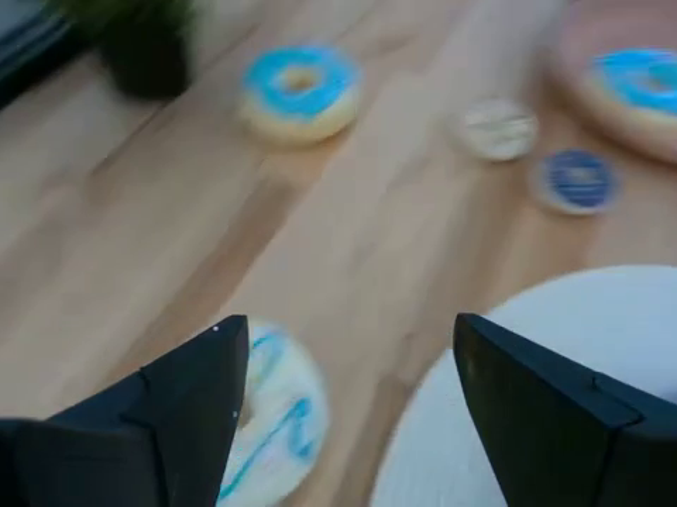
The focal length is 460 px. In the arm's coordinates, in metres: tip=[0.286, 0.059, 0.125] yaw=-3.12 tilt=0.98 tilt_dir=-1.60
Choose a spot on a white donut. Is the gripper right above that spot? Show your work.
White donut: at (275, 414)
Spot straight below the gripper: (320, 447)
Offset right in the picture ~ -0.020 m
Offset up in the picture ~ 0.010 m
Picture right, in the arm's axes = (cos(yaw), sin(yaw)) = (cos(-3.12), sin(-3.12)) = (-1.000, -0.022)
Picture up, in the arm's axes = (-sin(yaw), cos(yaw)) = (0.022, -1.000)
Move = offset right * picture right + offset up * picture up = -0.020 * (-1.000, -0.022) + 0.010 * (0.022, -1.000) = (0.020, -0.010) m
New position = tip + move = (0.286, 0.059) + (0.020, -0.010) = (0.306, 0.049) m
Length of the move = sqrt(0.020**2 + (-0.010)**2) = 0.022 m
Lined up (within 0.02 m)? 0.022 >= 0.02, so no
